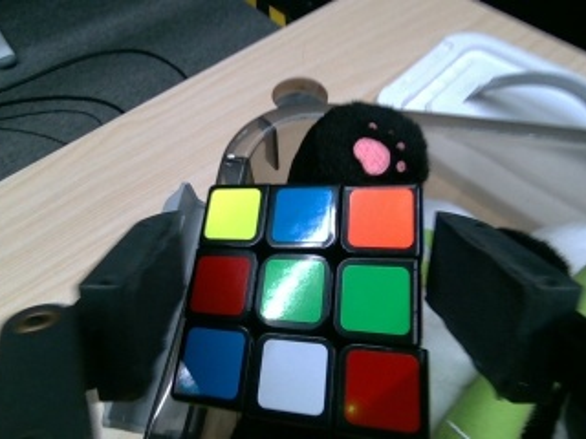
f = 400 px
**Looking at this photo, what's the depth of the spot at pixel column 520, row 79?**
It's 32.2 cm away.

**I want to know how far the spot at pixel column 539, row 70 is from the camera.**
37.1 cm or so.

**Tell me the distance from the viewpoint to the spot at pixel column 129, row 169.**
Somewhere near 30.5 cm.

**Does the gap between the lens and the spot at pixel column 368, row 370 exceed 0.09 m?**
Nope

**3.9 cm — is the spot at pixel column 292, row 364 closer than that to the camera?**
Nope

